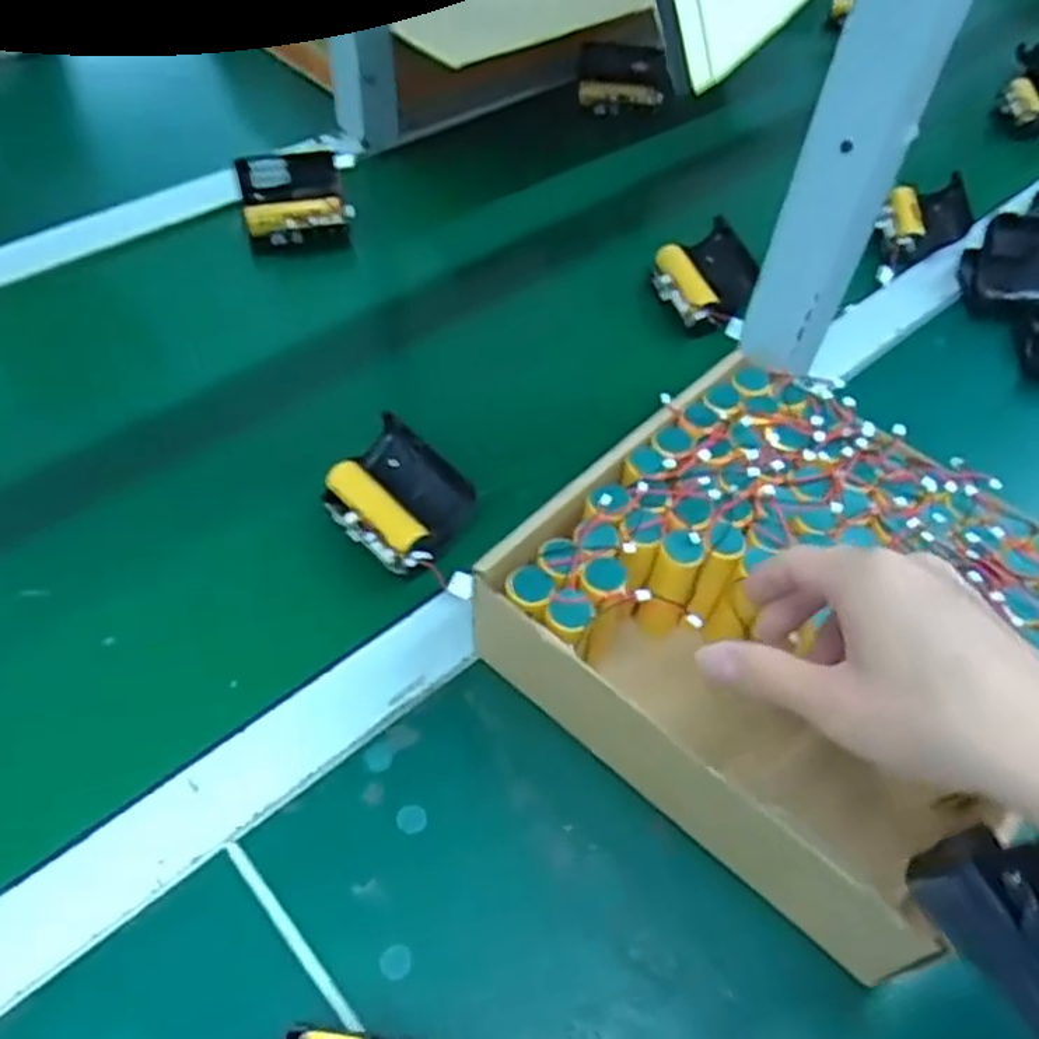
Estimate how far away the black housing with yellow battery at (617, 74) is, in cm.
83.0
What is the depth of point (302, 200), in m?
0.65
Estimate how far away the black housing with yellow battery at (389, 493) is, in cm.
48.7
